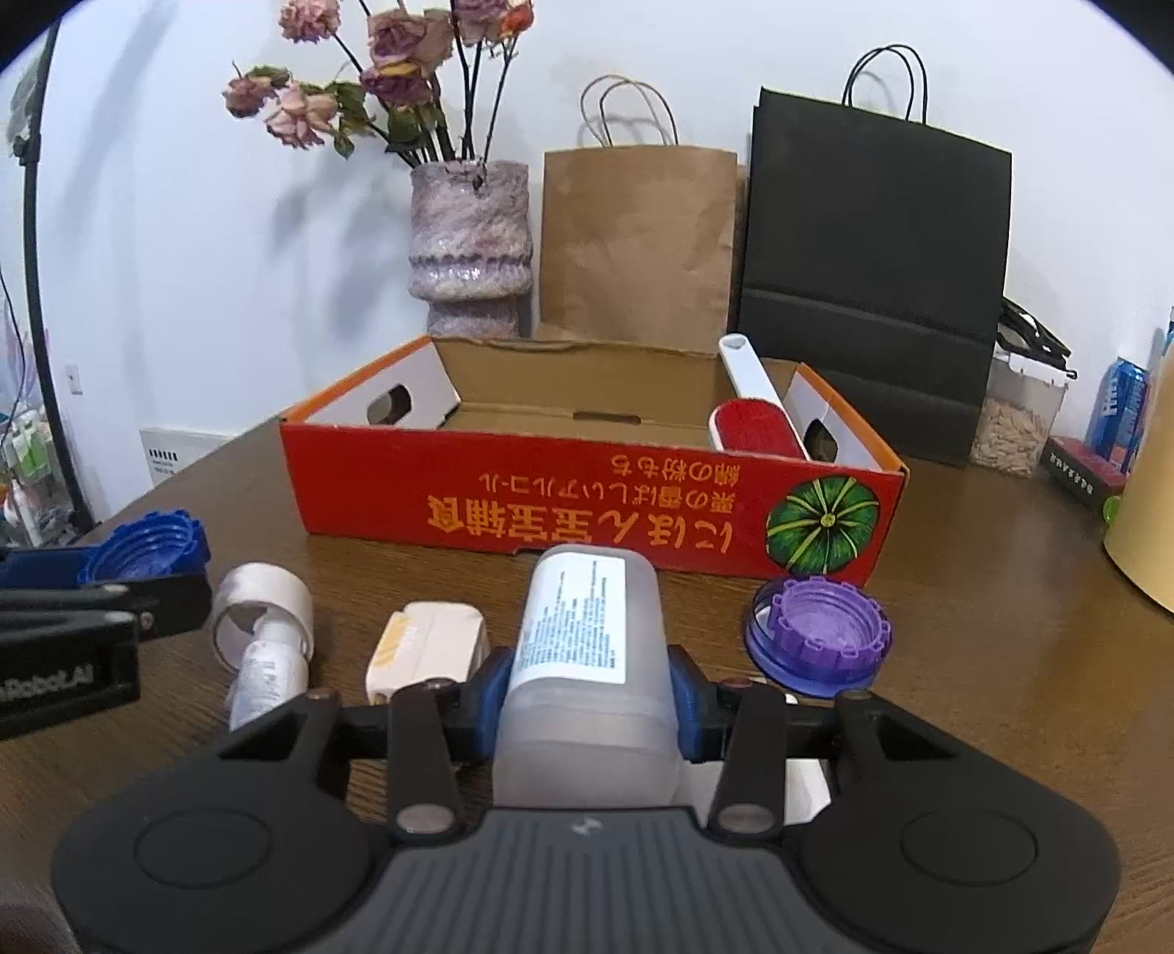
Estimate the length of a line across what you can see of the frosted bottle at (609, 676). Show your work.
Real span ≈ 3.5 cm
Endpoints: (511, 676), (669, 676)
Apparent span = 669 - 511 = 158 px
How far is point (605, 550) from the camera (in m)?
0.159
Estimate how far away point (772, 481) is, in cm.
24.2
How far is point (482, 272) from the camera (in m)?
0.485
